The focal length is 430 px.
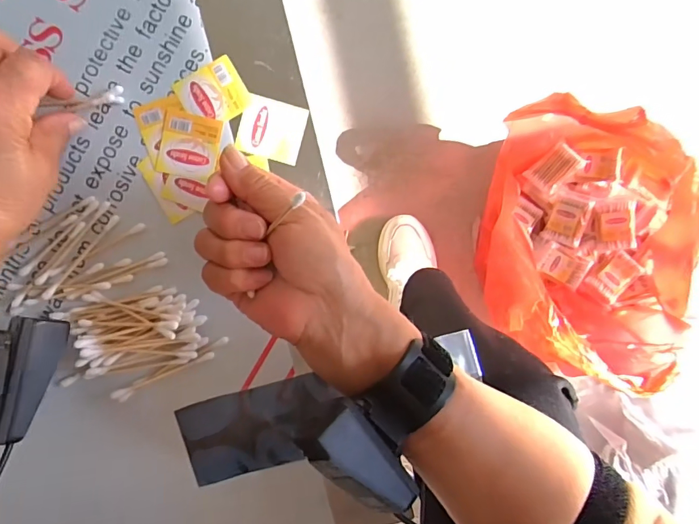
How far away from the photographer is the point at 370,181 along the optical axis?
30.21 inches

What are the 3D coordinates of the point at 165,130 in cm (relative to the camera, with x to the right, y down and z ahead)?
(-12.6, -9.1, 29.9)

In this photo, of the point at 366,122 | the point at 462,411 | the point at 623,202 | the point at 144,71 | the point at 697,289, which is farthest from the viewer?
the point at 697,289

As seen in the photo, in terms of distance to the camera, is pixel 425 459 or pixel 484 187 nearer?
pixel 425 459

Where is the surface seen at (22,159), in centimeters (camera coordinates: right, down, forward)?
(-17.8, -5.6, 23.6)

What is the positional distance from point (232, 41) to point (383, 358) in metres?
0.235

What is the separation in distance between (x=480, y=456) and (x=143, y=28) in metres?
0.342

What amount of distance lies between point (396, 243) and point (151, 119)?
1.547 feet

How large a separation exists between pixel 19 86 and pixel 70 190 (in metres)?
0.082

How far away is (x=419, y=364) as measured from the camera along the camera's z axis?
0.230 meters

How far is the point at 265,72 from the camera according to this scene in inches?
11.85

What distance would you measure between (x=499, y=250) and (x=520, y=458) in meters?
0.486

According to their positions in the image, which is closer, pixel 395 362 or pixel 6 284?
pixel 395 362

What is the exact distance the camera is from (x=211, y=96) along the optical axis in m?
0.299

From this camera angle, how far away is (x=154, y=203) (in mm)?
301

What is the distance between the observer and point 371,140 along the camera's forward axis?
75.8cm

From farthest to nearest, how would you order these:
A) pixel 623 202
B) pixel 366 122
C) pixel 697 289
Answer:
pixel 697 289
pixel 366 122
pixel 623 202

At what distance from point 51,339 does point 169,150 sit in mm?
141

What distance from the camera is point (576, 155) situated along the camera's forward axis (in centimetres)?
68.2

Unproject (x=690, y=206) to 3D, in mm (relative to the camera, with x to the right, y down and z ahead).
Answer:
(474, -78, 603)

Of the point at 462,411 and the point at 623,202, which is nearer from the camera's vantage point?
the point at 462,411

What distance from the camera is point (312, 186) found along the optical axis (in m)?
0.305

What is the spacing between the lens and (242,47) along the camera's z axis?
299 millimetres
